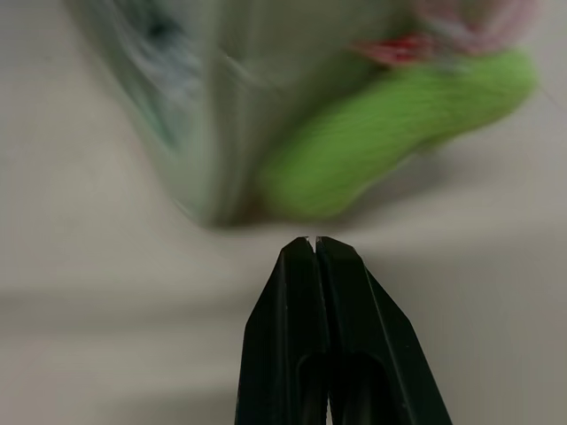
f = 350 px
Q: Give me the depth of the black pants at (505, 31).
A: I can't spot any black pants.
Q: How much farther away does the green plush keychain at (390, 133) sit than the spot at (395, 337)?
A: Around 2.6cm
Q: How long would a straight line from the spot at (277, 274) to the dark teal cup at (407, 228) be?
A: I can't answer that: there isn't a dark teal cup in the photo.
